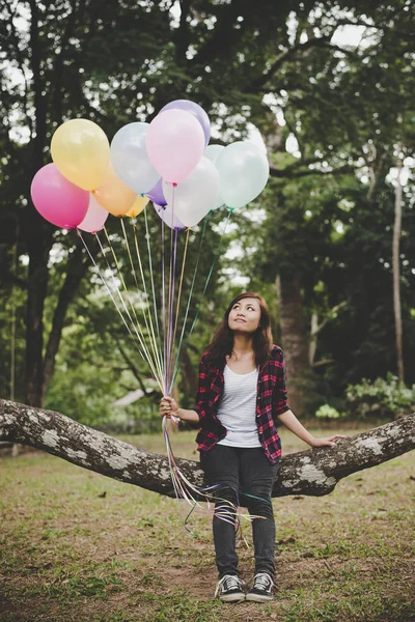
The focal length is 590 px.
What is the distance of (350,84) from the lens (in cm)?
913

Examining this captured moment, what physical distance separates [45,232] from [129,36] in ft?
11.1

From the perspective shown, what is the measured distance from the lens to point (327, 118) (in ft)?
30.6

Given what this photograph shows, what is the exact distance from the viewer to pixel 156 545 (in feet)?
13.4

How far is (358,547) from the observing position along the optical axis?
12.2 feet

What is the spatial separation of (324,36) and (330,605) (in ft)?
30.1

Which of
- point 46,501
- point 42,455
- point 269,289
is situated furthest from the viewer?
point 269,289

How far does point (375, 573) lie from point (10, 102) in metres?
8.51

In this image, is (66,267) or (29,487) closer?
(29,487)

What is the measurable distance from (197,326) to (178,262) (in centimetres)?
541

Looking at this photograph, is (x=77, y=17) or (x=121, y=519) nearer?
(x=121, y=519)

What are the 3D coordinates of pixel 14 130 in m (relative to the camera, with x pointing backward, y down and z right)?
(-9.87, -3.05, -3.26)

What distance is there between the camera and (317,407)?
13.5 meters

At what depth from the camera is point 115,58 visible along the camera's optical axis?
24.7 feet

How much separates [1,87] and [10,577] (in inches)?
301

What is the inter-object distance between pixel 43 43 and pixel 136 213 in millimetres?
6221

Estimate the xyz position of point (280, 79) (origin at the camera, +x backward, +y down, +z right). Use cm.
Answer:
(-988, -391, 123)

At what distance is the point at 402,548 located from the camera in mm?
3615

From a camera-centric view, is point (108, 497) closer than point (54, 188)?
No

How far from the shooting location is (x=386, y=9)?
8422mm

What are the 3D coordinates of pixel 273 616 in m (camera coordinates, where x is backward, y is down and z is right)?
(-2.68, 1.40, 0.30)

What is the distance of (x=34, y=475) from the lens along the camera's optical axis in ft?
25.7

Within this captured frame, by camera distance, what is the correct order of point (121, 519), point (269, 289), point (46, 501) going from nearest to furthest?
point (121, 519) < point (46, 501) < point (269, 289)
